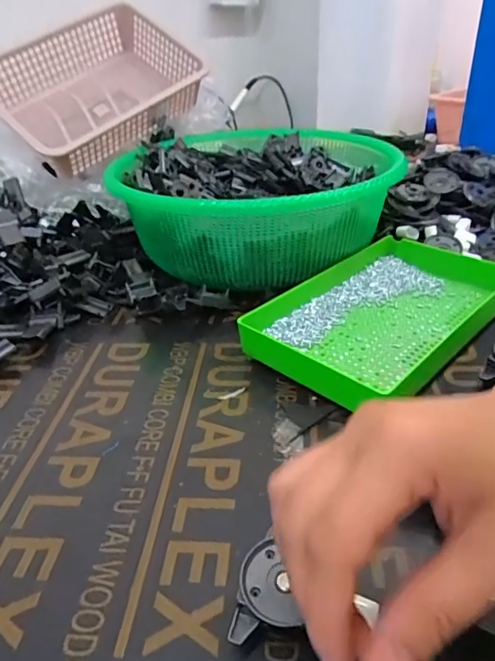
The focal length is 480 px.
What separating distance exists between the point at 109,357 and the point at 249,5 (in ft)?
2.603

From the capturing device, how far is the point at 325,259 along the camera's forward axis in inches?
19.28

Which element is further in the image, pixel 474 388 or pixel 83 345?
pixel 83 345

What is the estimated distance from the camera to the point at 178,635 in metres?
0.235

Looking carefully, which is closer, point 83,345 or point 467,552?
point 467,552

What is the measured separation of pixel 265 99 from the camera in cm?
103.3

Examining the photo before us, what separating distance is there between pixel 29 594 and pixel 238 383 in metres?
0.200

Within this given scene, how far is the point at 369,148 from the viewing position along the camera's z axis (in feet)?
2.005

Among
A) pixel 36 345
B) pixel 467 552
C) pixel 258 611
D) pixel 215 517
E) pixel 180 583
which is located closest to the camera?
pixel 467 552

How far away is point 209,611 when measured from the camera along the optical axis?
24.3cm

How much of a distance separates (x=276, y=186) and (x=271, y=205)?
202 millimetres

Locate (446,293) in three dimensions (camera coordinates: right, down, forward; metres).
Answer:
(0.203, -0.038, 0.478)

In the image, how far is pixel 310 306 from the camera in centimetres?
45.7

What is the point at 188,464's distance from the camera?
12.86 inches

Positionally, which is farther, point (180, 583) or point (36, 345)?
point (36, 345)

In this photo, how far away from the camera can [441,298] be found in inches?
18.48

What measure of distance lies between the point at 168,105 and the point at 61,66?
6.29 inches

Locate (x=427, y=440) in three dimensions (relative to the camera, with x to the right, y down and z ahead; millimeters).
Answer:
(57, 35, 147)

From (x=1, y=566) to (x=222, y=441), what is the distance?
14.8 centimetres

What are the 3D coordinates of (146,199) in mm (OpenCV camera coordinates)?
(-93, -121, 446)

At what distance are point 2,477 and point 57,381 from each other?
3.98 inches

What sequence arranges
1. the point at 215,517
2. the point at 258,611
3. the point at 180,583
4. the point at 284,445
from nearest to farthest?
the point at 258,611
the point at 180,583
the point at 215,517
the point at 284,445

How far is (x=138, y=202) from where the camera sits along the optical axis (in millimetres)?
457
